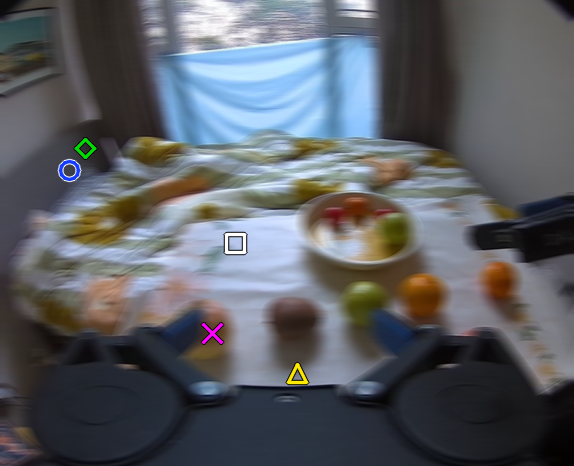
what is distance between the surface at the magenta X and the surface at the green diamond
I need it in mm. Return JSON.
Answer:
{"value_mm": 1521}
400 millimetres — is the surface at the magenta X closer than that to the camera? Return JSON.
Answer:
{"value": true}
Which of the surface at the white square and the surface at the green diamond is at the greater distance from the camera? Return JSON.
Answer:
{"value": "surface at the green diamond"}
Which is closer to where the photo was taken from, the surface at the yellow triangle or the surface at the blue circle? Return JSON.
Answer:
{"value": "surface at the yellow triangle"}
